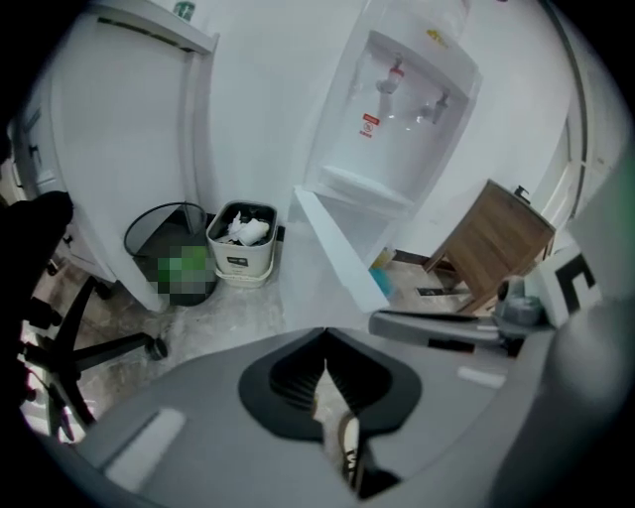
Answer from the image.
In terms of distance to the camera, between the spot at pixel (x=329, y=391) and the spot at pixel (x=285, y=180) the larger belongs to the spot at pixel (x=285, y=180).
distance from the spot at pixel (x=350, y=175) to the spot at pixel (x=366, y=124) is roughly 0.11m
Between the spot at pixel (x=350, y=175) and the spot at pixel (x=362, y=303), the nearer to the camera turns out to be the spot at pixel (x=362, y=303).
